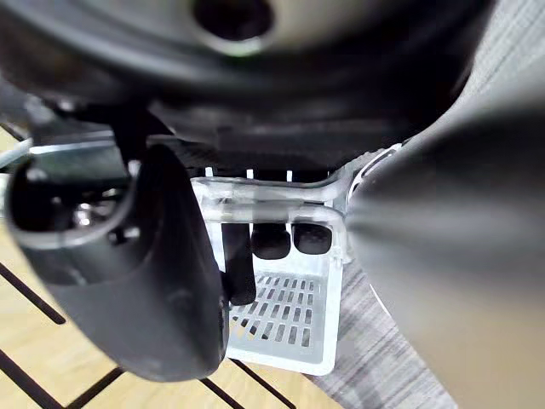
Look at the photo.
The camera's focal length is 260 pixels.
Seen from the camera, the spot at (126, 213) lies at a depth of 5.2 cm.
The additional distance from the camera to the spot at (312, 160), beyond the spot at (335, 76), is 2.5 cm.
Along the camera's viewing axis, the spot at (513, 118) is 5.3 cm out.
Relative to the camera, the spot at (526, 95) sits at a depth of 5.5 cm.
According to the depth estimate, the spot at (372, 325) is 71.1 cm from the camera.
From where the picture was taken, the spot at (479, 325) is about 6.0 cm away.
